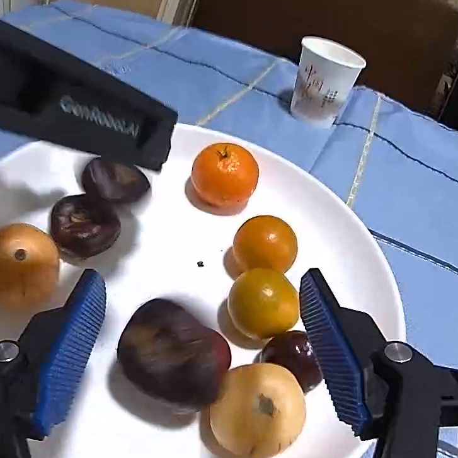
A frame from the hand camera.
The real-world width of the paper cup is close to 0.060m.
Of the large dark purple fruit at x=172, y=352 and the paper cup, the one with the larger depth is the paper cup.
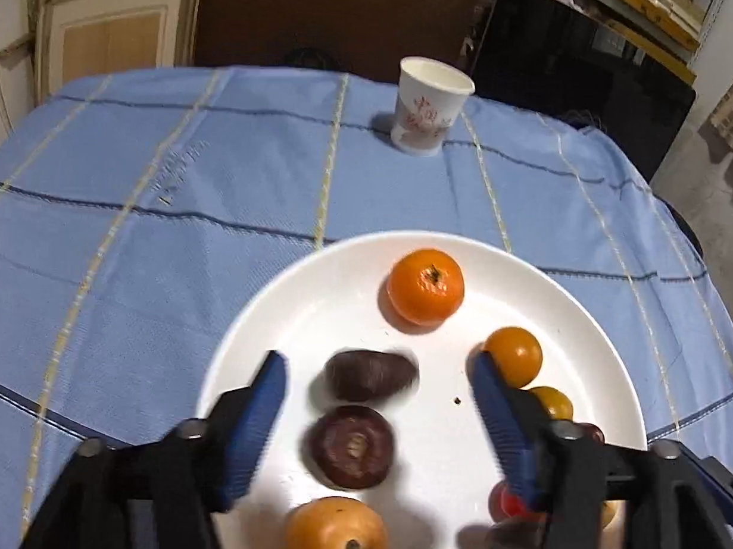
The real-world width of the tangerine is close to 0.046m.
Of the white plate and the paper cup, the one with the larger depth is the paper cup.
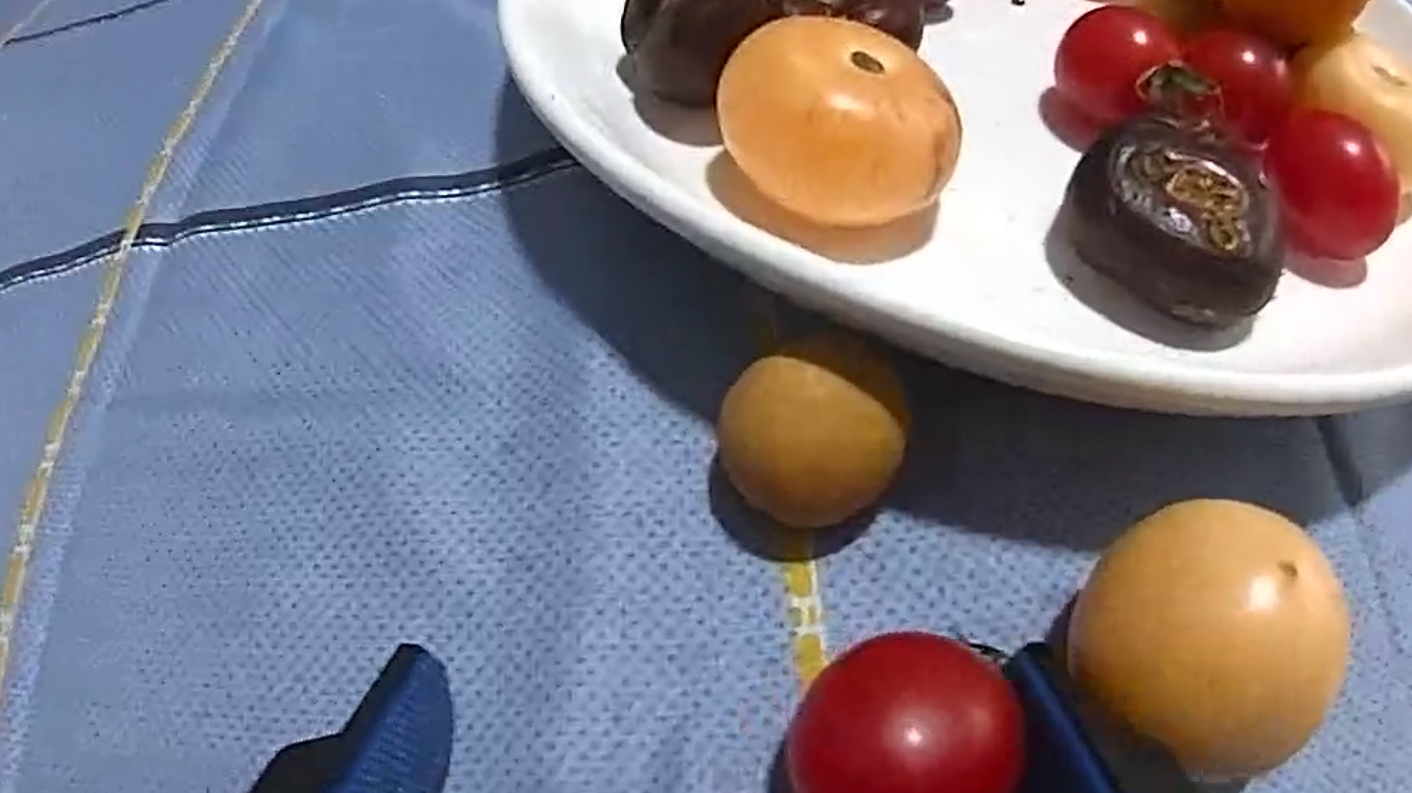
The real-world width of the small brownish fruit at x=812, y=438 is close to 0.028m.
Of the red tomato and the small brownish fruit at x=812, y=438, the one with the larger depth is the small brownish fruit.
